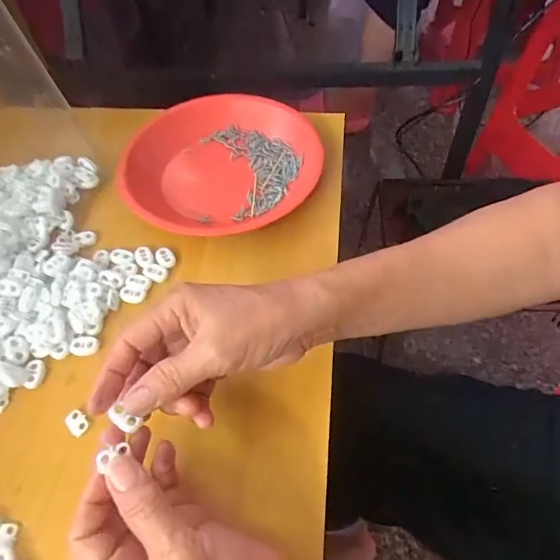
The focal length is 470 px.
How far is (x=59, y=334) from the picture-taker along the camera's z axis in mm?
372

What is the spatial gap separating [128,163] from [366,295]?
284mm

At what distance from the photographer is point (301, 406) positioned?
0.342 meters

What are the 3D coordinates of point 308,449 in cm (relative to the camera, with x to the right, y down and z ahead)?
(2.0, 12.0, 33.3)

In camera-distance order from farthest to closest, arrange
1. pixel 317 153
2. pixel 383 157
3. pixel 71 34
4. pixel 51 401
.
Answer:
pixel 383 157
pixel 71 34
pixel 317 153
pixel 51 401

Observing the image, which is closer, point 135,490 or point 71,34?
point 135,490

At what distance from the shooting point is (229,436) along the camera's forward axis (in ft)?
1.061

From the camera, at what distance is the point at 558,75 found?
1.103m

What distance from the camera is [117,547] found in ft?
0.831

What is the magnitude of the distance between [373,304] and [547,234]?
0.427 feet

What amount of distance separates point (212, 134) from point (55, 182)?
170mm

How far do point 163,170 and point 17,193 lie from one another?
0.455 feet

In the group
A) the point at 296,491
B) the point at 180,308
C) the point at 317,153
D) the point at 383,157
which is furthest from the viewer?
the point at 383,157

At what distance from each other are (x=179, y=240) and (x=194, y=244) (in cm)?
1.4

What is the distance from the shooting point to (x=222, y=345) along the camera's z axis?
0.273 m

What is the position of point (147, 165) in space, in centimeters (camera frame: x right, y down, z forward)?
(-13.4, -11.7, 47.8)

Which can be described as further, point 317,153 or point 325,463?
point 317,153

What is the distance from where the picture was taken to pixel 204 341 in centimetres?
27.4

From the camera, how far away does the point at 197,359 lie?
0.274 meters

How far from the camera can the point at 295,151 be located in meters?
0.478

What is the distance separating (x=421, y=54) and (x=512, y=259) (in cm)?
142.5

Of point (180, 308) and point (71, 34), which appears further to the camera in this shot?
point (71, 34)

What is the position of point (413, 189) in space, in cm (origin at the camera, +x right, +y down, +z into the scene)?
(19.6, -13.4, 69.6)
